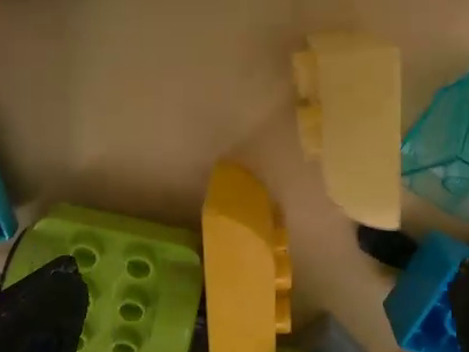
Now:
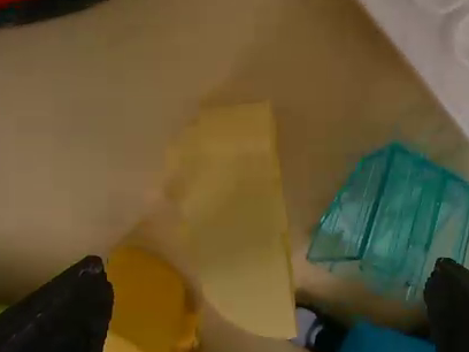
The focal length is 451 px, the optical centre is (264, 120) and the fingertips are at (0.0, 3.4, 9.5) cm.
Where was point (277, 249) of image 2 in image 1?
[394, 143]
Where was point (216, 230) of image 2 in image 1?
[343, 126]
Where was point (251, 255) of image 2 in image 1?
[370, 150]
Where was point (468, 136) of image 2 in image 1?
out of view
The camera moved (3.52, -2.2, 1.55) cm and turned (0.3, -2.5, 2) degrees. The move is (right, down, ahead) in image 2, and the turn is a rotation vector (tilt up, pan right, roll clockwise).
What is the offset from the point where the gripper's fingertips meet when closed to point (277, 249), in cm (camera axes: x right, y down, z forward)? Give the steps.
Match in image 1: (394, 143)
Lens distortion: small
With the camera's turn undone = (394, 143) rotated by (-0.3, 2.5, -2) degrees = (416, 141)
Disparity in x = 416 - 277 = 139 px
Pixels from centre = 416 - 264 = 152 px
Depth = (focal length * move right - pixels from centre * move ahead) / disparity = (451 * 3.52 - 152 * 1.55) / 139 = (1587.52 - 235.6) / 139 = 1351.92 / 139 = 9.7 cm
Right of the camera = (x - centre x) * depth / focal length = (277 - 264) * 9.7 / 451 = 0.3 cm
Down from the camera = (y - centre y) * depth / focal length = (249 - 120) * 9.7 / 451 = 2.8 cm
Offset = (right, down, depth) - fingertips = (0.3, 2.8, 9.7) - (0.0, 3.4, 9.5) = (0.3, -0.6, 0.2) cm
If I closed now, would that point be between the fingertips? maybe
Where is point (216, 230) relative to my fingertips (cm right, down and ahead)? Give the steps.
Match in image 1: (343, 126)
Lens distortion: small
With the camera's turn undone = (343, 126) rotated by (-0.3, 2.5, -2) degrees = (364, 125)
Disparity in x = 364 - 216 = 148 px
Pixels from centre = 364 - 264 = 100 px
Depth = (focal length * move right - pixels from centre * move ahead) / disparity = (451 * 3.52 - 100 * 1.55) / 148 = (1587.52 - 155) / 148 = 1432.52 / 148 = 9.7 cm
Right of the camera = (x - centre x) * depth / focal length = (216 - 264) * 9.7 / 451 = -1.0 cm
Down from the camera = (y - centre y) * depth / focal length = (230 - 120) * 9.7 / 451 = 2.4 cm
Offset = (right, down, depth) - fingertips = (-1.0, 2.4, 9.7) - (0.0, 3.4, 9.5) = (-1.0, -1.0, 0.2) cm
If I closed now, would that point be between the fingertips? maybe
